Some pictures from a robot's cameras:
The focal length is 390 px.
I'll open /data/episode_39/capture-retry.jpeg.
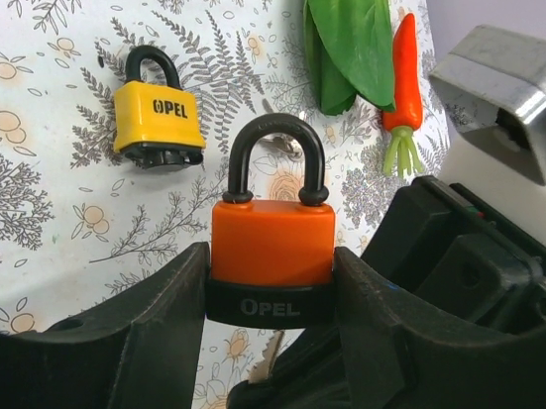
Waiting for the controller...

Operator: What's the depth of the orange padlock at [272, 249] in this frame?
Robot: 12.7 centimetres
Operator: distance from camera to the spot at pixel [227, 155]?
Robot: 27.5 centimetres
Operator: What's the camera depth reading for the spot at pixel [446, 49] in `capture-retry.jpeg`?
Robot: 56.6 centimetres
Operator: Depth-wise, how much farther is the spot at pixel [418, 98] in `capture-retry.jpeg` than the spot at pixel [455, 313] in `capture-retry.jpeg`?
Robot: 28.7 centimetres
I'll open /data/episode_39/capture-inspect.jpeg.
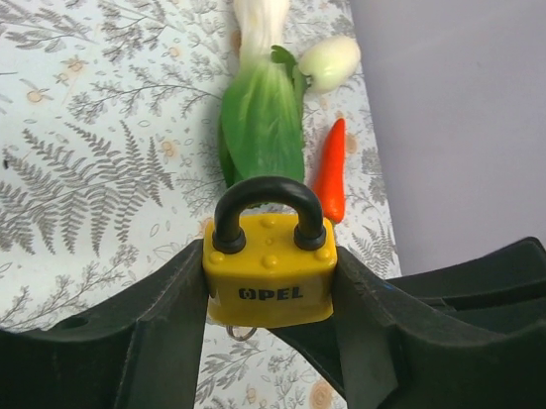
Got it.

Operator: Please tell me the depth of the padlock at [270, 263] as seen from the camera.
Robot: 12.2 centimetres
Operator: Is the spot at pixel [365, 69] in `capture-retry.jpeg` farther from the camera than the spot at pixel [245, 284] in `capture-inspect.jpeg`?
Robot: Yes
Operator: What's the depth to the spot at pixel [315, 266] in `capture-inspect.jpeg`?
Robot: 12.3 centimetres
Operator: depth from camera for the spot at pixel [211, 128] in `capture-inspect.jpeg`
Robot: 38.4 centimetres
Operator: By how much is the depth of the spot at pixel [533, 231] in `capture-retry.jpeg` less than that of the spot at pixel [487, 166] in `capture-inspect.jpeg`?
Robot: 40.1 centimetres
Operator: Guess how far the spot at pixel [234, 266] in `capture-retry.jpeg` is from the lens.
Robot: 13.0 centimetres
